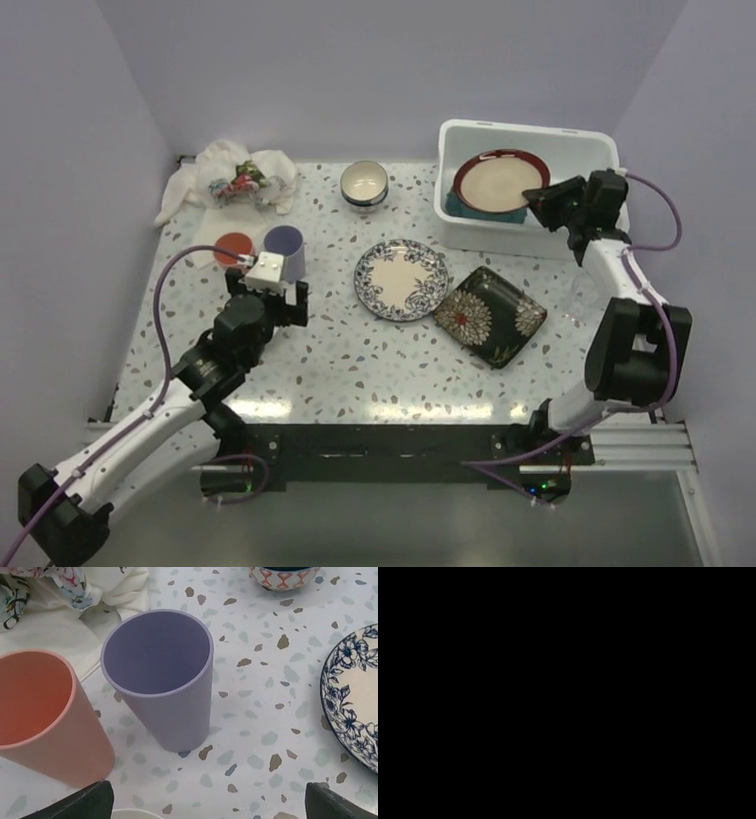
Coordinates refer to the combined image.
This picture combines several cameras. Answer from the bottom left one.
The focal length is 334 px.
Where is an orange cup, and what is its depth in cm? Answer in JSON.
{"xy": [26, 711], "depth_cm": 29.3}
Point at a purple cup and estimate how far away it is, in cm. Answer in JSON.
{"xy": [162, 678], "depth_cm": 32.8}
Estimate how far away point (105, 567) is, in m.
0.37
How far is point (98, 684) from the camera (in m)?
0.40
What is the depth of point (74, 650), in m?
0.41
